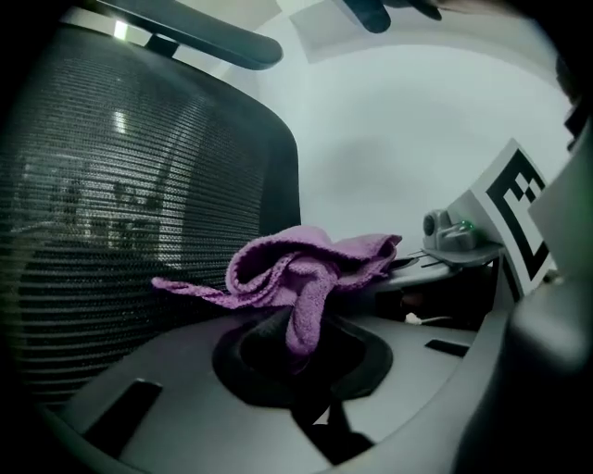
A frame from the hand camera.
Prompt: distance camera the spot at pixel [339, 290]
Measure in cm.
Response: 9.4 cm

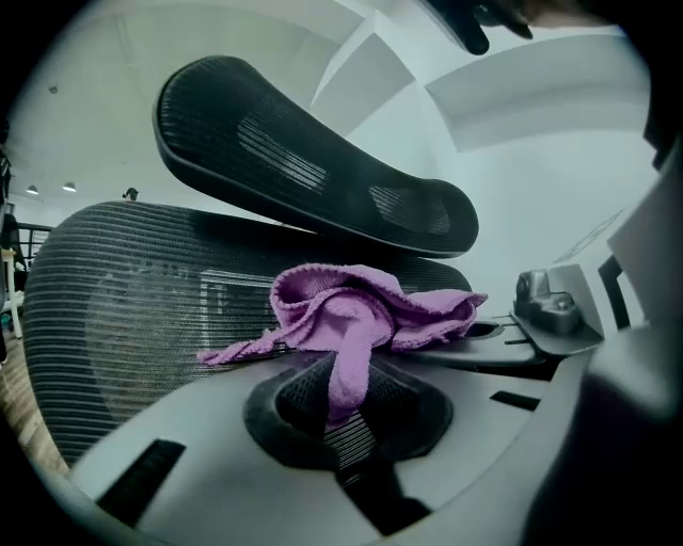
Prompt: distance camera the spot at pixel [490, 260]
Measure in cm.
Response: 30.7 cm

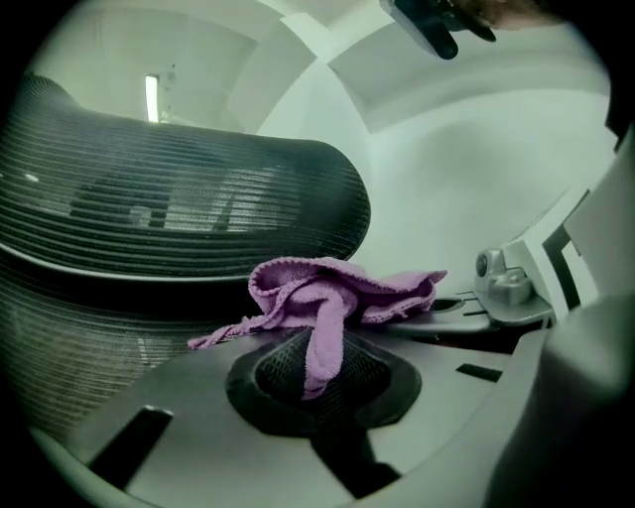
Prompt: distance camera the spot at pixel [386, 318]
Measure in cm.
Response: 10.0 cm

